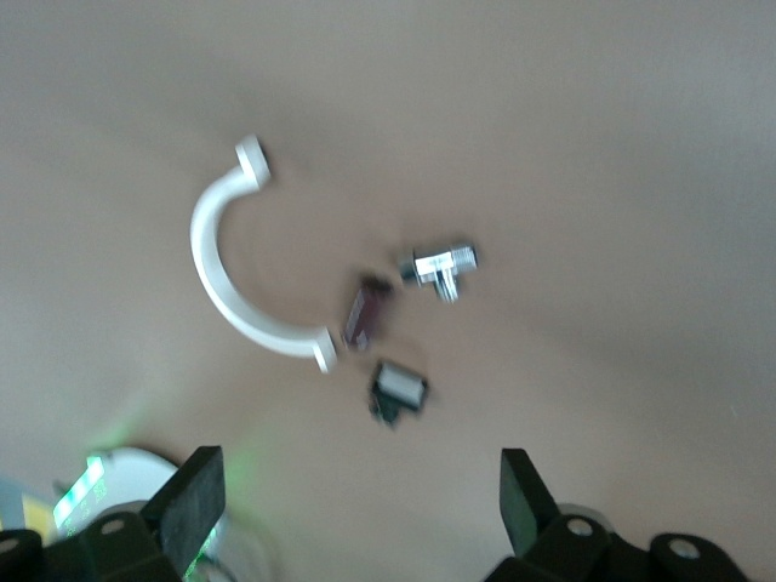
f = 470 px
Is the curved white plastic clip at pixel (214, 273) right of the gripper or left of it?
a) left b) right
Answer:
a
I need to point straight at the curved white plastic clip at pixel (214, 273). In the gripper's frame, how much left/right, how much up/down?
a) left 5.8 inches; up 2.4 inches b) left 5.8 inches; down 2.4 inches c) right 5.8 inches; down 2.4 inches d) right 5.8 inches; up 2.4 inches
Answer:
a
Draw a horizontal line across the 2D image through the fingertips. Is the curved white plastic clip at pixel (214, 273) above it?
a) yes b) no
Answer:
a
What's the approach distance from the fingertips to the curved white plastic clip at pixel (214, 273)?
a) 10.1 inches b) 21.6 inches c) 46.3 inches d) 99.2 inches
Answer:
a
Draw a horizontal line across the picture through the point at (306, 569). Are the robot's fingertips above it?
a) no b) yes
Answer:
b
